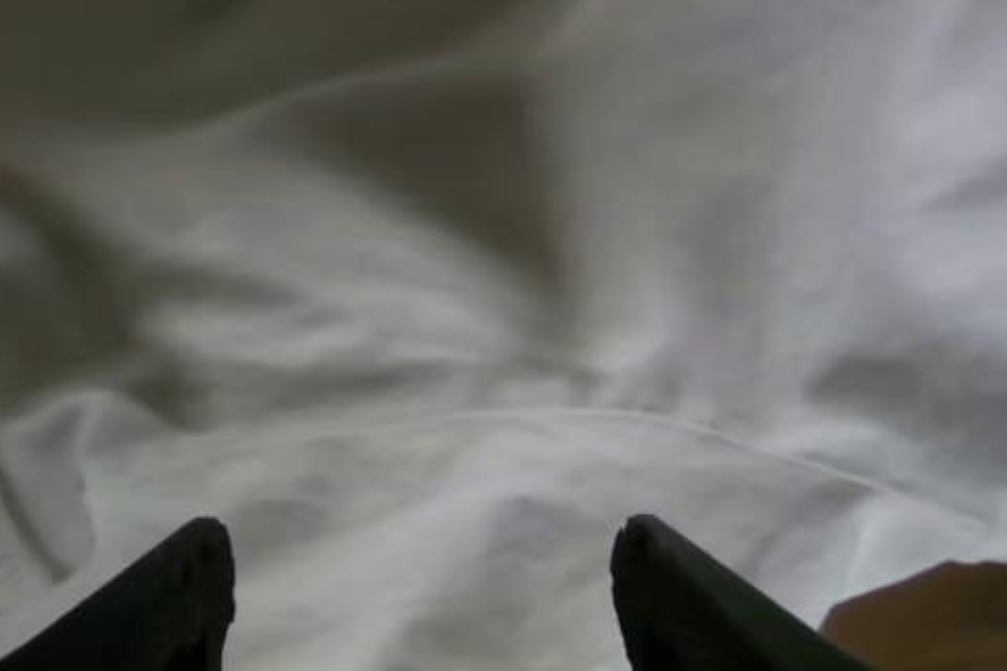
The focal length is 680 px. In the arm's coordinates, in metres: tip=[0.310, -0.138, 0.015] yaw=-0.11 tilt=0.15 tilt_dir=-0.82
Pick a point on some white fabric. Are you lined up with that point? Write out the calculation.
White fabric: pixel (427, 249)
Where the gripper would land: (404, 441)
Error right in the picture: about 0.003 m
Error up in the picture: about 0.036 m
Picture right, in the arm's axes = (cos(yaw), sin(yaw)) = (cos(-0.11), sin(-0.11)) = (0.994, -0.110)
Picture up, in the arm's axes = (-sin(yaw), cos(yaw)) = (0.110, 0.994)
Move = error right * picture right + error up * picture up = 0.003 * (0.994, -0.110) + 0.036 * (0.110, 0.994) = (0.007, 0.035) m
Goal = tip + move = (0.310, -0.138) + (0.007, 0.035) = (0.317, -0.103) m
Length of the move = sqrt(0.007^2 + 0.035^2) = 0.036 m
Lined up (within 0.02 m)? 0.036 >= 0.02, so no
